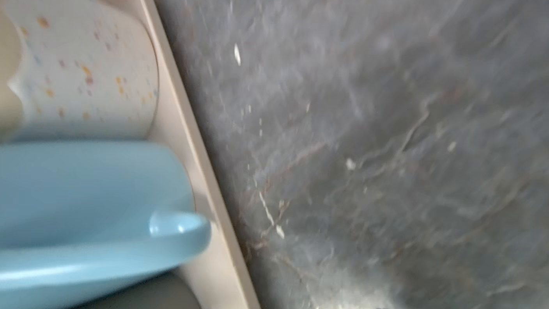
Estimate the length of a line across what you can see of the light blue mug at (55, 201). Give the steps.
True size ≈ 7.1 cm
Edges: (45, 142), (75, 305)
Size in the image = sqrt((75 - 45)^2 + (305 - 142)^2) = 166 px
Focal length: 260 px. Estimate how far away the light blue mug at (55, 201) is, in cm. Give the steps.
Depth = focal length * true size / size in the image = 260 * 7.1 / 166 = 11.1 cm
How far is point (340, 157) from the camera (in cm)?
11.4
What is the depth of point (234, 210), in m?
0.15
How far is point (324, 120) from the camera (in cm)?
11.7
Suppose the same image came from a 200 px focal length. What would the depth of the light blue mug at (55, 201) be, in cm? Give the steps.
Depth = focal length * true size / size in the image = 200 * 7.1 / 166 = 8.6 cm
